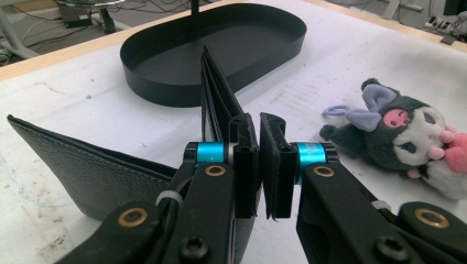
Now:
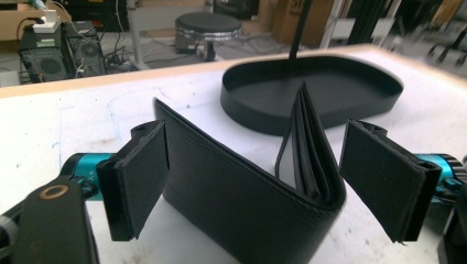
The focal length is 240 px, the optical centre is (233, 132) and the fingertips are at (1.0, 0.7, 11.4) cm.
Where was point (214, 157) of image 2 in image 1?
[111, 172]
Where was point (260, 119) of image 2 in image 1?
[174, 93]
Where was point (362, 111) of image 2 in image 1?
[276, 58]
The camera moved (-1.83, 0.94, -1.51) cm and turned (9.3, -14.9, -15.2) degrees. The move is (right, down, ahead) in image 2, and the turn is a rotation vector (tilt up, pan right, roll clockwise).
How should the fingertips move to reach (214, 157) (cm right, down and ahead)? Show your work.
In image 1: (111, 172)
Lens distortion: small
With the camera's turn undone = (111, 172) rotated by (-9.3, 14.9, 15.2) degrees = (168, 183)
Shift in x = 168 - 214 = -46 px
Pixels from centre = 168 - 233 = -65 px
Depth = (focal length * move right - pixels from centre * move ahead) / shift = (240 * (-1.83) - (-65) * (-1.51)) / (-46) = (-439.2 - 98.15) / (-46) = -537.35 / (-46) = 11.7 cm
Right of the camera = (x - centre x) * depth / focal length = (214 - 233) * 11.7 / 240 = -0.9 cm
Down from the camera = (y - centre y) * depth / focal length = (157 - 132) * 11.7 / 240 = 1.2 cm
Offset = (right, down, depth) - fingertips = (-0.9, 1.2, 11.7) - (1.0, 0.7, 11.4) = (-1.9, 0.5, 0.3) cm
Between the fingers? yes
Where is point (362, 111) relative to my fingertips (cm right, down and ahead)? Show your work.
In image 1: (276, 58)
Lens distortion: small
With the camera's turn undone = (276, 58) rotated by (-9.3, 14.9, 15.2) degrees = (356, 117)
Shift in x = 356 - 362 = -6 px, too small to triangulate
Depth by eye ~ 31.7 cm
Right of the camera ~ 17.2 cm
Down from the camera ~ -2.7 cm
Offset = (right, down, depth) - fingertips = (17.2, -2.7, 31.7) - (1.0, 0.7, 11.4) = (16.2, -3.4, 20.3) cm
Between the fingers? no
